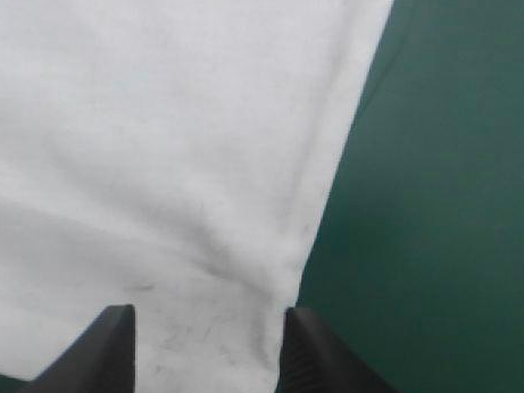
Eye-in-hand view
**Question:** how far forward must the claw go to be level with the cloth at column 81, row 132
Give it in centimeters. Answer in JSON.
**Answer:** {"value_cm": 6.6}

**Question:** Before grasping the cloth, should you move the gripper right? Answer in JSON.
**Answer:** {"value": false}

